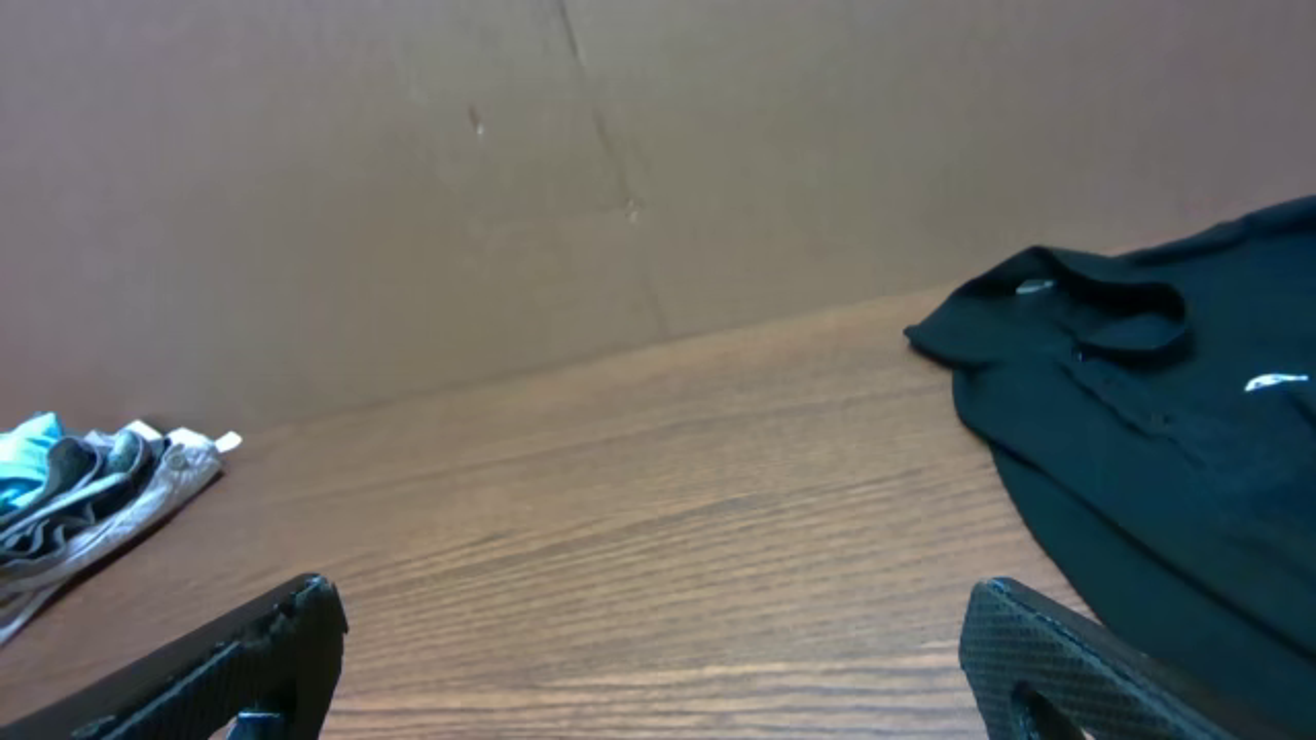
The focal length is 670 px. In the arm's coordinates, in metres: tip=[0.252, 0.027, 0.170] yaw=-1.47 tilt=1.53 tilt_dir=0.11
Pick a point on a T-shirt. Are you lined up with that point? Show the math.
T-shirt: at (1131, 358)
Where the gripper would land if it went straight down: below the picture
Offset right in the picture ~ 0.236 m
Offset up in the picture ~ 0.274 m
Picture right, in the arm's axes = (cos(yaw), sin(yaw)) = (cos(-1.47), sin(-1.47)) = (0.101, -0.995)
Picture up, in the arm's axes = (-sin(yaw), cos(yaw)) = (0.995, 0.101)
Move = offset right * picture right + offset up * picture up = 0.236 * (0.101, -0.995) + 0.274 * (0.995, 0.101) = (0.296, -0.207) m
Goal = tip + move = (0.252, 0.027) + (0.296, -0.207) = (0.548, -0.180) m
Distance to move = sqrt(0.296**2 + (-0.207)**2) = 0.361 m
Lined up (within 0.02 m)? 0.361 >= 0.02, so no
